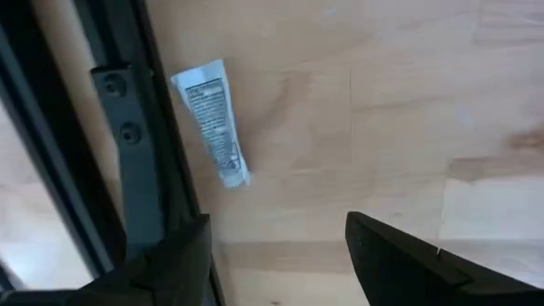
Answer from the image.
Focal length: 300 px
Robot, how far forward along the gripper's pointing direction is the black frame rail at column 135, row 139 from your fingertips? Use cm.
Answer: 2.5
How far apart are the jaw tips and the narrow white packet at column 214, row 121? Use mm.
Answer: 59
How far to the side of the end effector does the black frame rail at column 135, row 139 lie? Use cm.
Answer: 5.7 left
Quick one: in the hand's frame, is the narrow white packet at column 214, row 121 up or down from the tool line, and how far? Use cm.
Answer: 2.9 up
